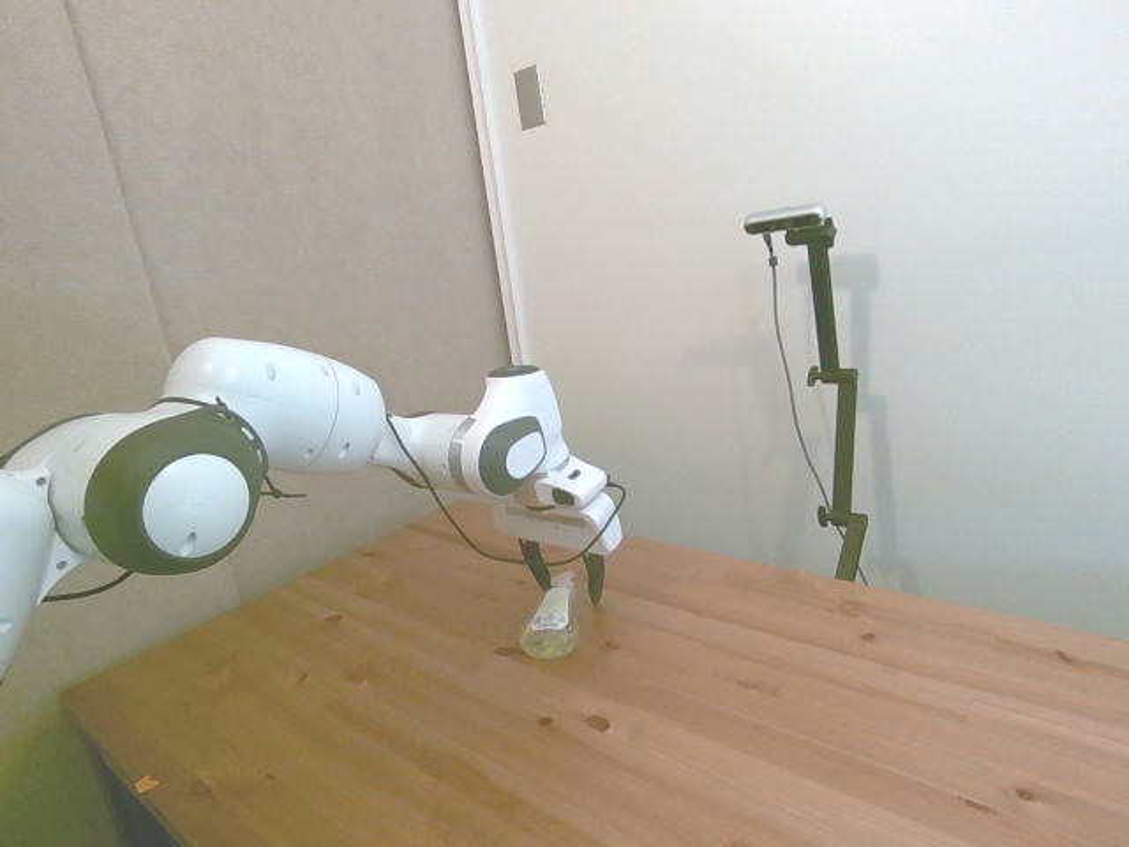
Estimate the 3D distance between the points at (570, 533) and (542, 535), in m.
0.053
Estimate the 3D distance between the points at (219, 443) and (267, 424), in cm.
7.9
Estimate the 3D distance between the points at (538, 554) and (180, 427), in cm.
60.4
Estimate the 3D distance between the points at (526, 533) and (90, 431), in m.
0.583
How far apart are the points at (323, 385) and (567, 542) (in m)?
0.440
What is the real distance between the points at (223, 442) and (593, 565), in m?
0.557
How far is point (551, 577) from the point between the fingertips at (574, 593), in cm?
4.4
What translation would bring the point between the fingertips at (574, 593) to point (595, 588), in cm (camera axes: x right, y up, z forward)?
2.8, 1.9, -5.0
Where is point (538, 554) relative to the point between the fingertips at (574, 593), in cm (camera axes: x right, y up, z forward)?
-5.1, 5.6, -0.4
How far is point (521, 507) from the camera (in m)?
0.954
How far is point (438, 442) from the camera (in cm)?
81.7
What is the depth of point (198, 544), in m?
0.455
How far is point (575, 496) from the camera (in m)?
0.858
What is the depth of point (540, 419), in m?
0.851
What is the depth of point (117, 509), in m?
0.423
